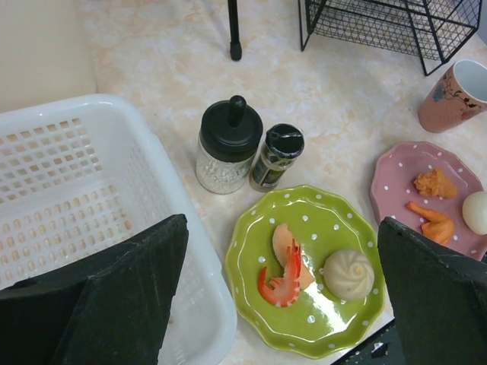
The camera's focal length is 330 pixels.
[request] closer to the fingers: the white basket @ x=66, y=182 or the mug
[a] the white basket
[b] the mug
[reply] a
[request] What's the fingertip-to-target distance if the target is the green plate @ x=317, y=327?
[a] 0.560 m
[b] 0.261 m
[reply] b
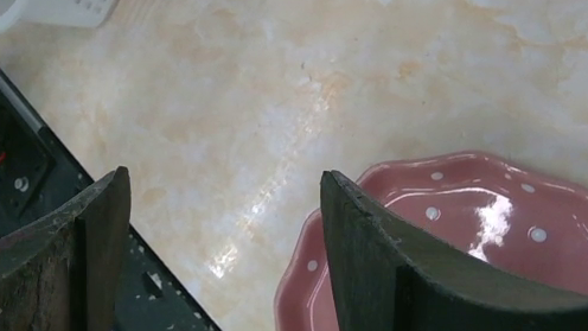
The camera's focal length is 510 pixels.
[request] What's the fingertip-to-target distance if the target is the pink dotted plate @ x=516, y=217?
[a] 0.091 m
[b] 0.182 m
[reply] b
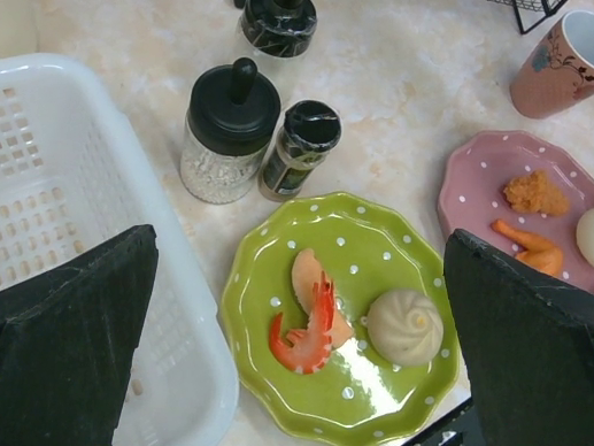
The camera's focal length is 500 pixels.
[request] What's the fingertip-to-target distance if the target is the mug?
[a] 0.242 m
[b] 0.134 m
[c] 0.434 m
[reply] c
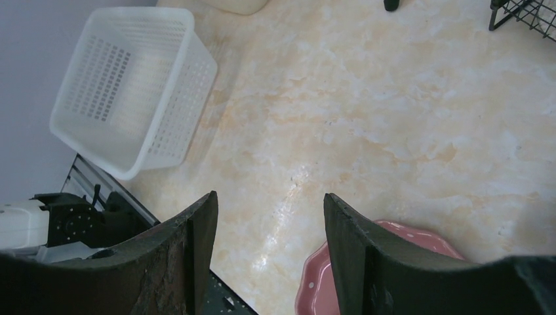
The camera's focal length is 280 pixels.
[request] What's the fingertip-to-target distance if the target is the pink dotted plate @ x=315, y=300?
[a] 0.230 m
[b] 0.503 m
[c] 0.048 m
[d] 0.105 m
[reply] a
